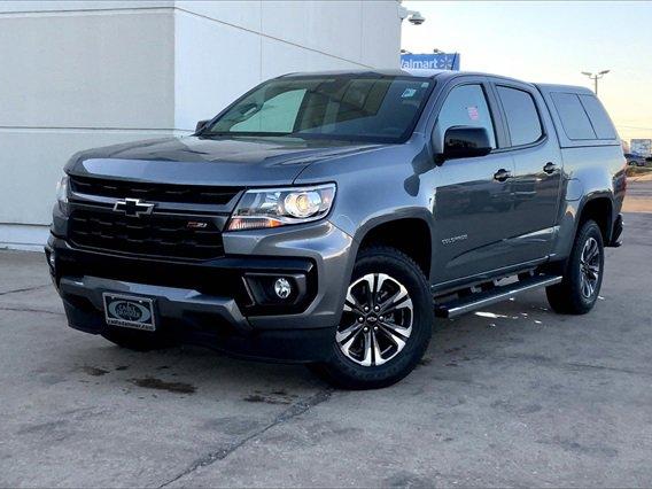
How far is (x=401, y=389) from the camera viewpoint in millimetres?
5053

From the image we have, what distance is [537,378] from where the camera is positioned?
213 inches

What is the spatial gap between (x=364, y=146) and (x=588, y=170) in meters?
3.03

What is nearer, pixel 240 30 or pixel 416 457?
pixel 416 457

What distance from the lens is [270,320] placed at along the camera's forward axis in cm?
447

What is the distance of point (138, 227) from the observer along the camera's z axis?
4.63m

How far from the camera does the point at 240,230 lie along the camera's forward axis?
4421mm

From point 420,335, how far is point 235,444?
1.47 metres

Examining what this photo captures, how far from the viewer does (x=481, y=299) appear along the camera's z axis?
579cm

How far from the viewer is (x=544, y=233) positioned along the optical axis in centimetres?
669

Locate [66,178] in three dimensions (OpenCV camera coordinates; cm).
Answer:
(-149, -38, 513)

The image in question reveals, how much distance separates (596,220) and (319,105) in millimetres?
3310

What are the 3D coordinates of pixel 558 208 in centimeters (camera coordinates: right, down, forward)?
(180, -28, 687)

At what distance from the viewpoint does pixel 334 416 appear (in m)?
4.51

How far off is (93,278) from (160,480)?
5.11ft

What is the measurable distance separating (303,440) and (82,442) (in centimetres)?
100

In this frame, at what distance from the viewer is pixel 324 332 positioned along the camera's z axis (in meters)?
4.57

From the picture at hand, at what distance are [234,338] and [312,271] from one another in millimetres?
533

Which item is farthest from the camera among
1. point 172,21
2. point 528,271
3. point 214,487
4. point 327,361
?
point 172,21

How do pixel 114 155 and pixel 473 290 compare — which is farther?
pixel 473 290

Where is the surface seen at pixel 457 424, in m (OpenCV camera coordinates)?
(0.66, 0.90, 4.44)

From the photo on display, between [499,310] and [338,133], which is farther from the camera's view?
[499,310]

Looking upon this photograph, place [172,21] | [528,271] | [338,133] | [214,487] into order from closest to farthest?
[214,487] → [338,133] → [528,271] → [172,21]
